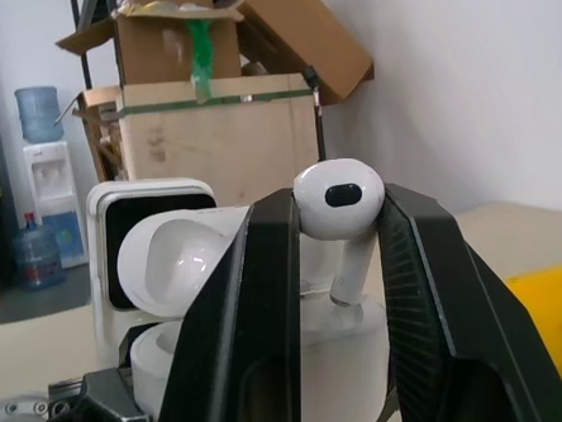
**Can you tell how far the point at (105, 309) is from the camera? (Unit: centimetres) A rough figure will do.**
Its depth is about 19 centimetres.

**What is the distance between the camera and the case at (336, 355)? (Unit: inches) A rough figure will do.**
4 inches or so.

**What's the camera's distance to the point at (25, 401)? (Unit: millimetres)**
It's about 236 millimetres away.

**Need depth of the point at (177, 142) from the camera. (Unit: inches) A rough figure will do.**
It's roughly 41 inches from the lens.

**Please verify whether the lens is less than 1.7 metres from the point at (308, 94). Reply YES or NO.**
YES

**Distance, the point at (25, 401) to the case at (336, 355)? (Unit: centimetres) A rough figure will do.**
approx 19 centimetres

